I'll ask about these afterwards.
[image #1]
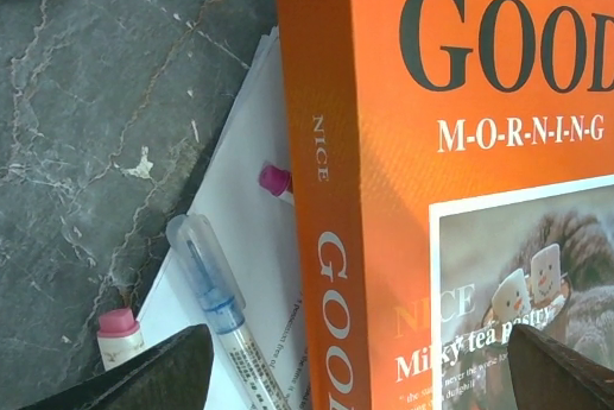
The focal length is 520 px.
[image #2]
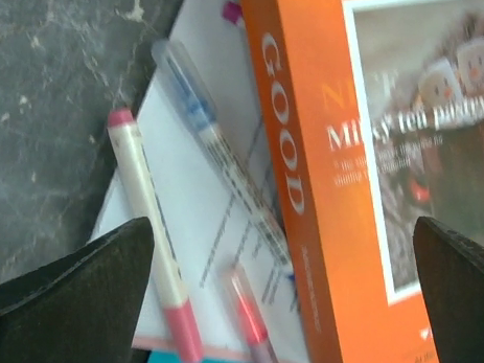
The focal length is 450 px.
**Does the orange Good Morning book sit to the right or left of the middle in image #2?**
right

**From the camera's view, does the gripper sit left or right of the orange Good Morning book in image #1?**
left

